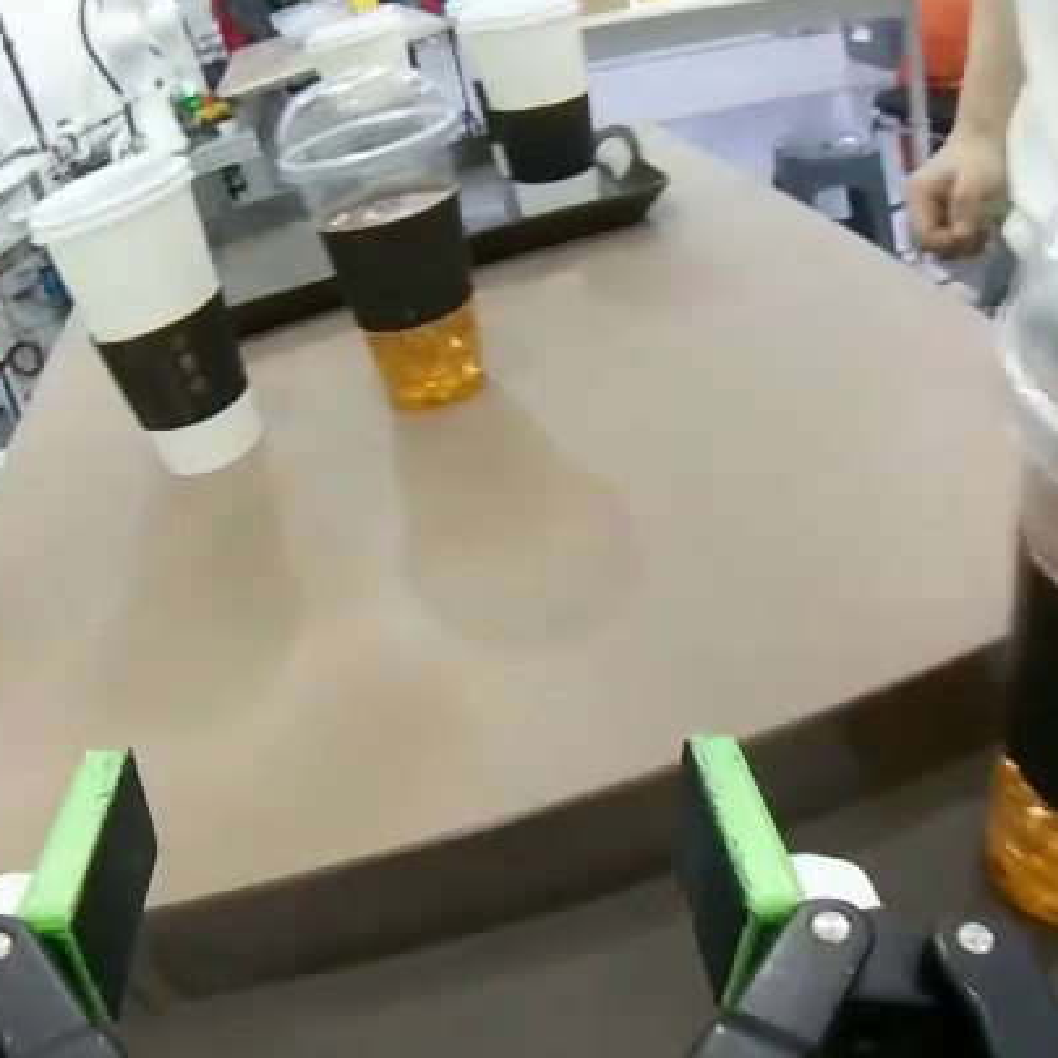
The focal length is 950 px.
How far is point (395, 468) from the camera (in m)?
0.47
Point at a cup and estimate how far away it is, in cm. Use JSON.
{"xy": [121, 236], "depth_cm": 42.8}
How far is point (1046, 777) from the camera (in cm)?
17.0
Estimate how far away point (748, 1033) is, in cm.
7.4
